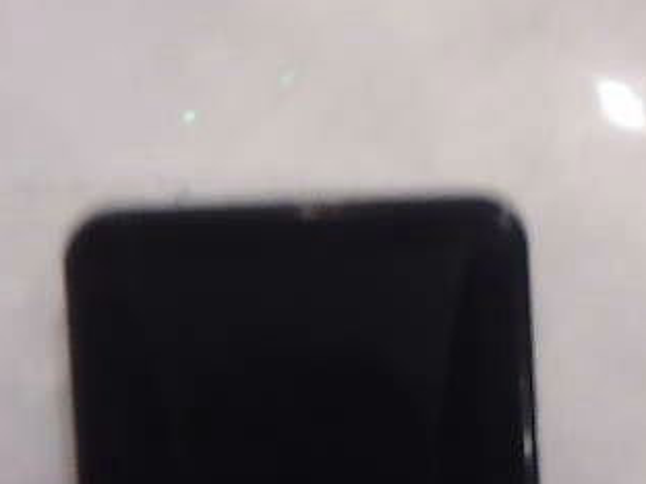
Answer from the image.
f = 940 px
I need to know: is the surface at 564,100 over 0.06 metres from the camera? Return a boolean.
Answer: true
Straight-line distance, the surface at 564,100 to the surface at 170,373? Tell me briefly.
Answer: About 0.067 metres apart.
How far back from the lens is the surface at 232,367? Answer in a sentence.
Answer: Its depth is about 0.119 metres.
